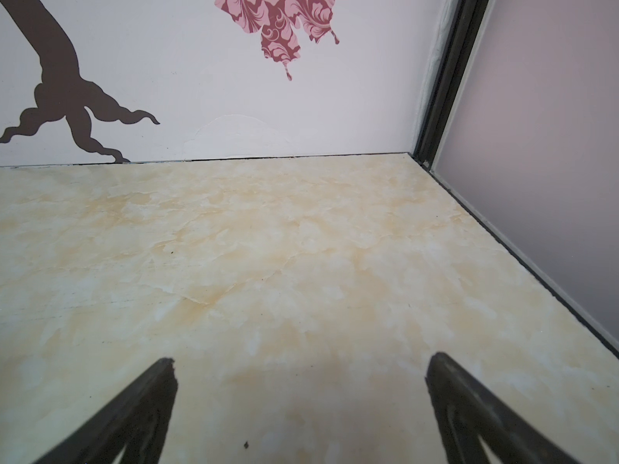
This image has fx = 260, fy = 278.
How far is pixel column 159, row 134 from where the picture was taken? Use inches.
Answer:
17.1 inches
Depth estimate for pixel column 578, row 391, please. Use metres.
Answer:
0.193 metres
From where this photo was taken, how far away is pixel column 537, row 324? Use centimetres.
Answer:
23.0 centimetres
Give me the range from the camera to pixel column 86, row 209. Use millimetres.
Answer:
314 millimetres
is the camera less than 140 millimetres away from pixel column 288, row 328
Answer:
nope
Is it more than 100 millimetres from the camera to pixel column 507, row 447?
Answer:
nope
